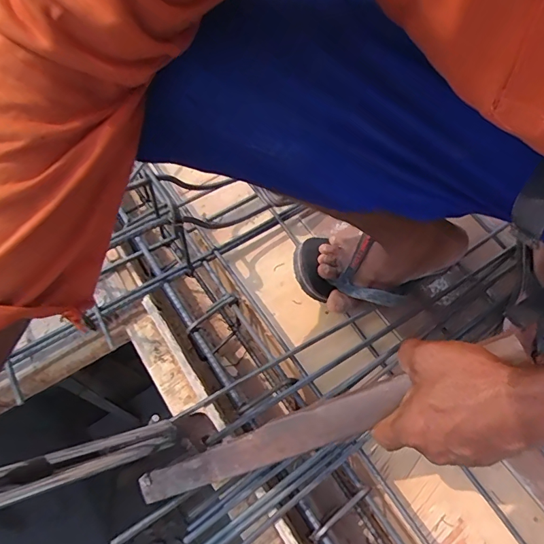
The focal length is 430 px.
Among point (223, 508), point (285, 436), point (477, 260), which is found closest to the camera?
point (285, 436)

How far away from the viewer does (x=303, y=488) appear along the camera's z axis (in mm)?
453

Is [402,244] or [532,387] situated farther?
[402,244]

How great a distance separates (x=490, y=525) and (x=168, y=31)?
1.855 feet

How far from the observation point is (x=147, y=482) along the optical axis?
0.434 m

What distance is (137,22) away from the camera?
200mm

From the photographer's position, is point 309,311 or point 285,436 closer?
point 285,436

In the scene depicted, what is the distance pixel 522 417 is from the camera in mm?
258

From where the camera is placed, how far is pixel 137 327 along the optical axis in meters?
0.573

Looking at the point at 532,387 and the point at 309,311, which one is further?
the point at 309,311

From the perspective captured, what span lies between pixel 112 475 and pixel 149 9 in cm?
239.0

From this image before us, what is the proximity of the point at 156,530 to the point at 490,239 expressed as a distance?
2.444 metres

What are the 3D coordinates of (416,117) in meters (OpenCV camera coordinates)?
(0.109, -0.116, 0.311)

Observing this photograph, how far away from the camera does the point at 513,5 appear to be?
162 mm

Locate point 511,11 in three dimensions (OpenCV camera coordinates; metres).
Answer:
(0.098, -0.107, 0.164)

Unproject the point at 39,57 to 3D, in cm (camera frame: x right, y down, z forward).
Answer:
(-11.0, -10.2, 20.3)

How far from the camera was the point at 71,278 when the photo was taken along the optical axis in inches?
10.89

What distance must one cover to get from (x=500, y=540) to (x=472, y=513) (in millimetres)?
36

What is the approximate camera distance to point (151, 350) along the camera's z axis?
1.849 ft

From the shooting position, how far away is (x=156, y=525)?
239.6cm

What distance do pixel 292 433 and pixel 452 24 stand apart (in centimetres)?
31.6

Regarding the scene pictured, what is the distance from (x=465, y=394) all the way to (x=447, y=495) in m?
0.290

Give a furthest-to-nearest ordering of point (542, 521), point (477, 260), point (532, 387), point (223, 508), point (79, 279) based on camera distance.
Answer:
point (477, 260) → point (542, 521) → point (223, 508) → point (79, 279) → point (532, 387)
